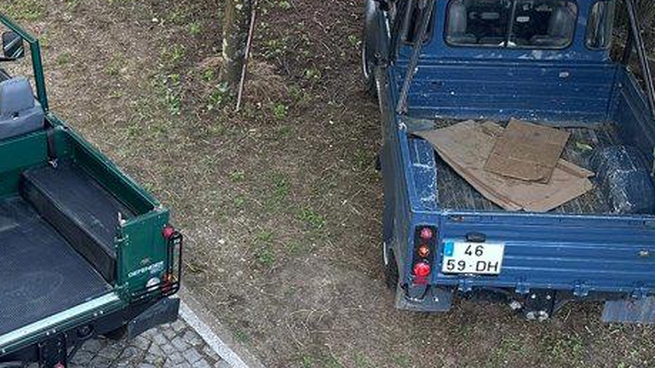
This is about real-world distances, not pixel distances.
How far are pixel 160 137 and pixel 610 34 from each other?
13.6 feet

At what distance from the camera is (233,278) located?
7.94 m

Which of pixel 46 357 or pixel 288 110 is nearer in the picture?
pixel 46 357

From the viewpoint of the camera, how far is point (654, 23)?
37.8 feet

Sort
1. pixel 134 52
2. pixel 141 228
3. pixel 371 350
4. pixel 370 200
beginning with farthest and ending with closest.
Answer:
1. pixel 134 52
2. pixel 370 200
3. pixel 371 350
4. pixel 141 228

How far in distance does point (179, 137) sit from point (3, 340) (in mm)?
4027

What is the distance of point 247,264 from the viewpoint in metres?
8.10

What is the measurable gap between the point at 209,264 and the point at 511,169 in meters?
2.52

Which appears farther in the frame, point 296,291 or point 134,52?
point 134,52

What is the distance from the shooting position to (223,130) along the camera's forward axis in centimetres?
966

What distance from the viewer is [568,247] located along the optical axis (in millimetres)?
6662

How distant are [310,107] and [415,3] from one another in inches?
77.6

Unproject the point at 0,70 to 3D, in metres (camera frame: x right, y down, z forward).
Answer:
(-2.59, -0.90, 7.65)

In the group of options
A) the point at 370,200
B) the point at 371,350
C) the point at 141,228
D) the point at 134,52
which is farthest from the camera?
the point at 134,52

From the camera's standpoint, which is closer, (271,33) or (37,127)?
(37,127)

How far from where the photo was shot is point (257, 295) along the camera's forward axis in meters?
7.80

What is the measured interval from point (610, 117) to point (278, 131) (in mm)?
3071

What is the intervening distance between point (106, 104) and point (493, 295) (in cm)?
463

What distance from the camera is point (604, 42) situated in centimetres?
856

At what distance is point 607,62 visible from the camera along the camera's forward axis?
8.56 meters

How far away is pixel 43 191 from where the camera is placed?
683 centimetres

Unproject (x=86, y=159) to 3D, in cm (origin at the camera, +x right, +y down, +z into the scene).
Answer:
(-173, -18, 698)

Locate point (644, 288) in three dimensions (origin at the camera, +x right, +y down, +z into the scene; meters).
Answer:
(2.09, 0.70, 6.82)
